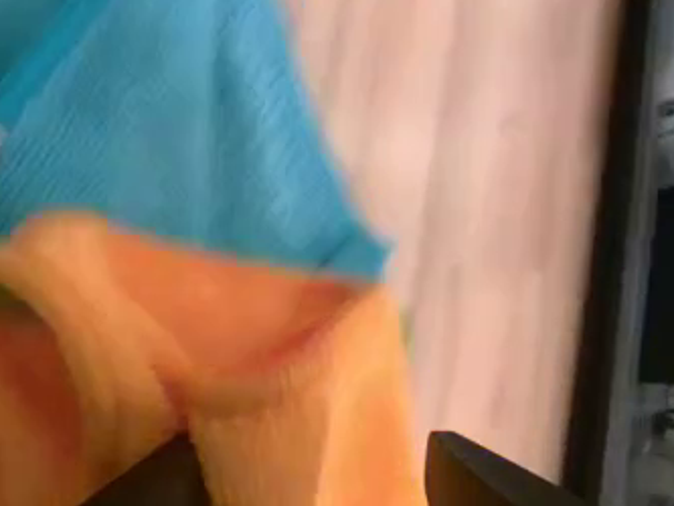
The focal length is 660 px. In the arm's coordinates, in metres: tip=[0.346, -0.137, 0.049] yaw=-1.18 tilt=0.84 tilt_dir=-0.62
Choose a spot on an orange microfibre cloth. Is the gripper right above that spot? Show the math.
Orange microfibre cloth: pixel (177, 341)
Going straight down, the gripper lands at: (322, 454)
Gap right in the image: about -0.013 m
Gap up in the image: about 0.019 m
Image right, in the arm's axes = (cos(yaw), sin(yaw)) = (cos(-1.18), sin(-1.18)) = (0.381, -0.925)
Image up, in the arm's axes = (-sin(yaw), cos(yaw)) = (0.925, 0.381)
Move = gap right * image right + gap up * image up = -0.013 * (0.381, -0.925) + 0.019 * (0.925, 0.381) = (0.013, 0.019) m
Goal = tip + move = (0.346, -0.137) + (0.013, 0.019) = (0.359, -0.118) m
Length of the move = sqrt(0.013^2 + 0.019^2) = 0.023 m
Lined up (within 0.02 m)? 0.023 >= 0.02, so no
